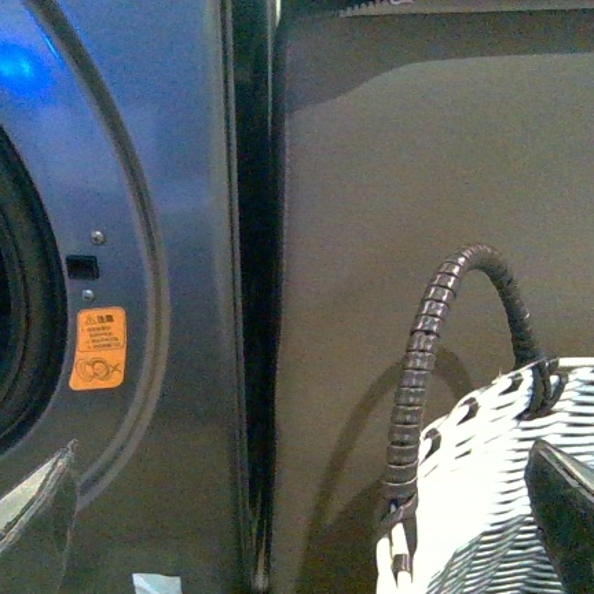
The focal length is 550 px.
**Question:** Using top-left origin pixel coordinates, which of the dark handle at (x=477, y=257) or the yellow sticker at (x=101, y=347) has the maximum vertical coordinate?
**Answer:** the yellow sticker

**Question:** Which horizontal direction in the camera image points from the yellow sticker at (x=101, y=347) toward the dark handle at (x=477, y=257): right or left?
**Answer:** right

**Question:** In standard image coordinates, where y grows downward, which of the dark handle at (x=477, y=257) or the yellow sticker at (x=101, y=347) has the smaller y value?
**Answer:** the dark handle

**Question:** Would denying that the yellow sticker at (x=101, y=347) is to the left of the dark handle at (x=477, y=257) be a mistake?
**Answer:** yes

